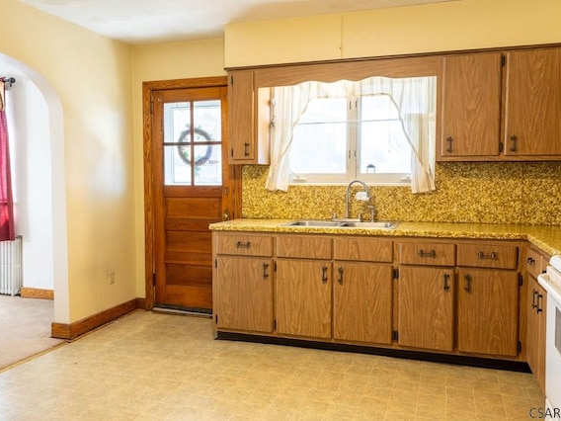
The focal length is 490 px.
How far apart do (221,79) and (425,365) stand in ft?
9.29

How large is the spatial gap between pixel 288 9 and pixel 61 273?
8.73 feet

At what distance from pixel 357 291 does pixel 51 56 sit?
9.26 feet

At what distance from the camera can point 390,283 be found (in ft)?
11.0

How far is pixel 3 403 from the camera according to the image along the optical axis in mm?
2731

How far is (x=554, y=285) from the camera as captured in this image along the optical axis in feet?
6.76

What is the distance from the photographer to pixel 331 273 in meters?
3.48

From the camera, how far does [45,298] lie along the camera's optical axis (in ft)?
16.8

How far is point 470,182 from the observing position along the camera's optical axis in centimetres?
372

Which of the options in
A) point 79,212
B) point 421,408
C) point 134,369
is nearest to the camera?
point 421,408

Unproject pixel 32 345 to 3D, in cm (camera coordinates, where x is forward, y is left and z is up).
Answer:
(368, 188, -102)

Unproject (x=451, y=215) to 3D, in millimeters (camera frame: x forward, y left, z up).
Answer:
(3772, -1319, -42)

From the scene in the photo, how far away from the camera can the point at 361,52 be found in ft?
12.0

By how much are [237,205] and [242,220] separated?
287 mm

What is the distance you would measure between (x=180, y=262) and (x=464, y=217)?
2.52 meters

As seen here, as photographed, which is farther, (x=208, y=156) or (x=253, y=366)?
(x=208, y=156)

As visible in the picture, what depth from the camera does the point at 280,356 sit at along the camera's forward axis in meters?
3.46

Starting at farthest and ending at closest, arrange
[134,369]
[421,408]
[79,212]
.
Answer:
1. [79,212]
2. [134,369]
3. [421,408]

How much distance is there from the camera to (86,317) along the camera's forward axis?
13.1 feet

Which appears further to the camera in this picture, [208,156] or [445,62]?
[208,156]

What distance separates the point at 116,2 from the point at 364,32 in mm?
1792

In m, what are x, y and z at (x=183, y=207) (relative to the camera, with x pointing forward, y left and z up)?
(4.52, 0.90, 0.03)
